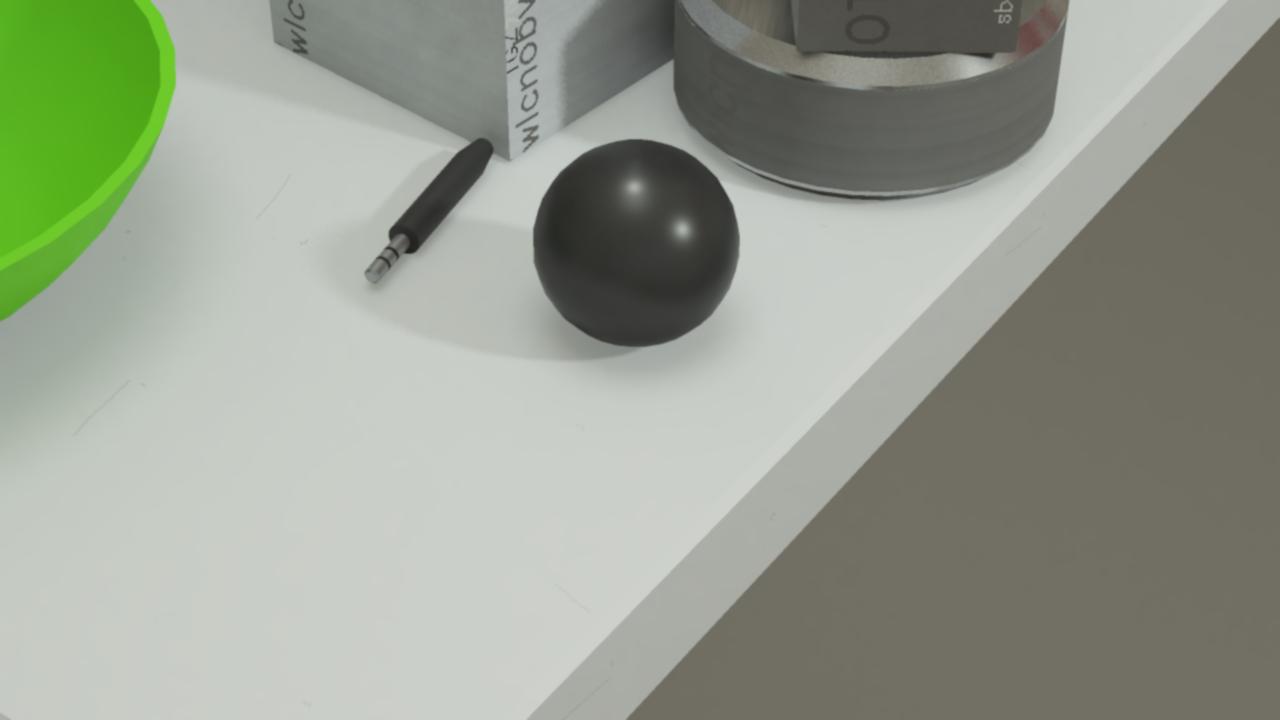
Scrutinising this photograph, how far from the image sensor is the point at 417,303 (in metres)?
0.459

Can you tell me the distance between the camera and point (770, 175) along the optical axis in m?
0.486

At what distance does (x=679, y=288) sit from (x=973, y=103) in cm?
8.6

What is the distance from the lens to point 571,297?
1.410 feet

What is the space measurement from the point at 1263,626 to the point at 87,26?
129.3cm

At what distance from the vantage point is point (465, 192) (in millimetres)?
484

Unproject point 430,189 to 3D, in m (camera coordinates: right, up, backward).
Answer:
(-0.043, 0.035, -0.477)

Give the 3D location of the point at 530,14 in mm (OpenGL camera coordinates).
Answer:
(-23, 72, -480)

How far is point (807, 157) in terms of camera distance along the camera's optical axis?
479 millimetres

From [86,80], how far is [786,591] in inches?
47.52

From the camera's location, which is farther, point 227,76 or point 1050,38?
point 227,76

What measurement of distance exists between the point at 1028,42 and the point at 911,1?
32 mm

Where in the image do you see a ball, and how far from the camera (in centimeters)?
(636,243), 42.1 centimeters

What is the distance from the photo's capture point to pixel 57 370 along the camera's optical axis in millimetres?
442

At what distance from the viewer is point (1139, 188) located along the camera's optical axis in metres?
2.037

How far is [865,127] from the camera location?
0.471m

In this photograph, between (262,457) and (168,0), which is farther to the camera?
(168,0)

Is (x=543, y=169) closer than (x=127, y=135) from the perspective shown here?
No
